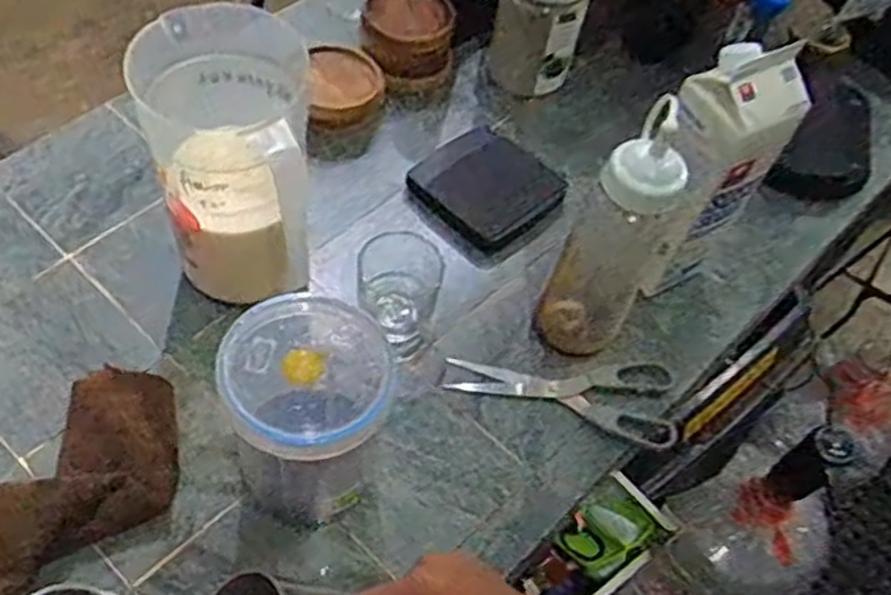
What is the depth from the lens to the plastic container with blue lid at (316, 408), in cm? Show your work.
Edge pixels: (307, 292), (307, 525)
Physical size parallel to the image plane ≈ 17.1 cm
Size in pixels = 525 - 292 = 233 px
Focal length ≈ 820 px
Depth = focal length · physical size / size in pixels = 820 · 17.1 / 233 = 60.2 cm
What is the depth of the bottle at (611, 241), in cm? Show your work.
Edge pixels: (676, 95), (556, 351)
Physical size parallel to the image plane ≈ 23.0 cm
Size in pixels = √((676 - 556)² + (351 - 95)²) = 283 px
Depth = focal length · physical size / size in pixels = 820 · 23.0 / 283 = 66.6 cm
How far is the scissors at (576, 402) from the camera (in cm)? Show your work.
Edge pixels: (449, 365), (674, 422)
Physical size parallel to the image plane ≈ 20.3 cm
Size in pixels = √((674 - 449)² + (422 - 365)²) = 232 px
Depth = focal length · physical size / size in pixels = 820 · 20.3 / 232 = 71.8 cm
